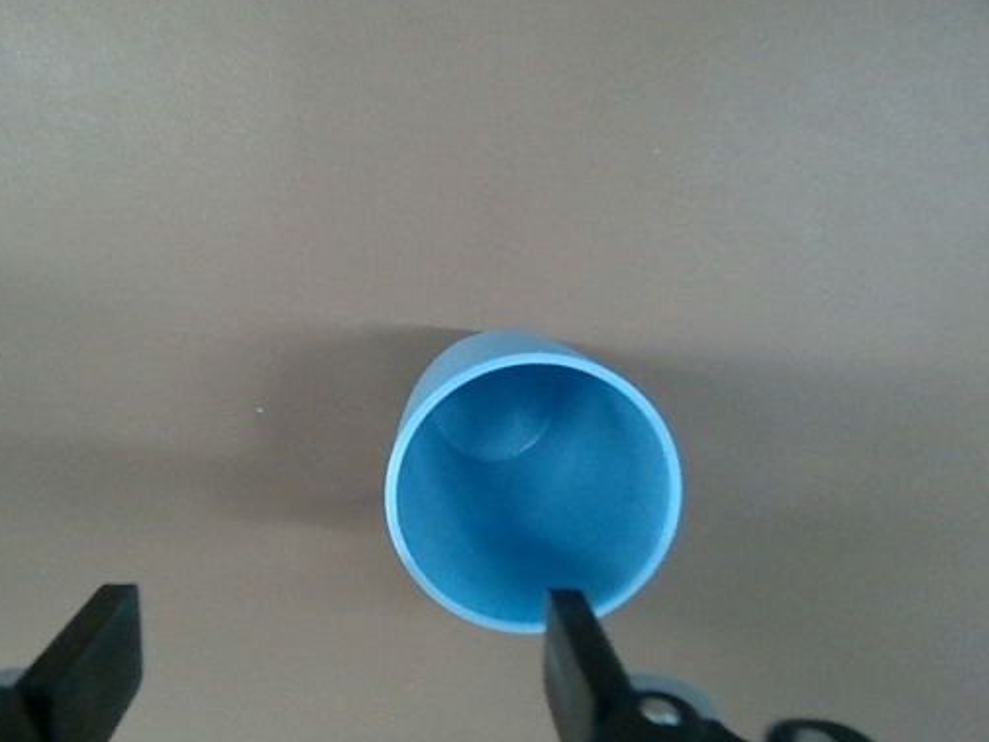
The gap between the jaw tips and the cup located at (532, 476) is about 138 mm.
